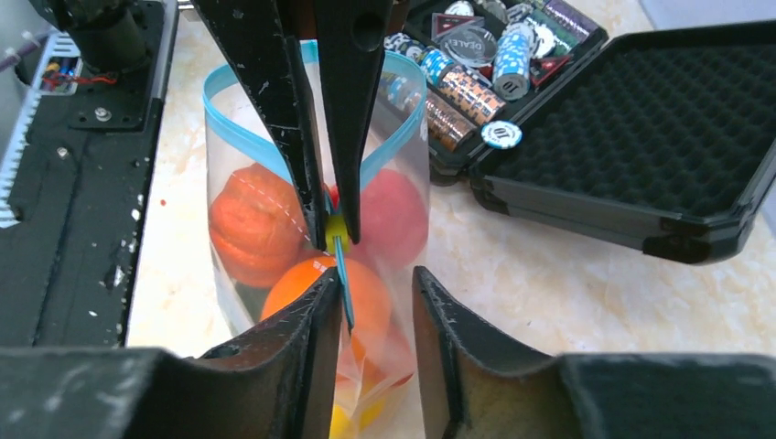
From the camera's view, the case at pixel <640, 168> is located, with respect to the hand, on the right.
depth from camera, the orange fruit at pixel <257, 219> vs the case at pixel <640, 168>: closer
With respect to the case at pixel <640, 168>, the orange fruit at pixel <257, 219> is positioned to the left in the frame.
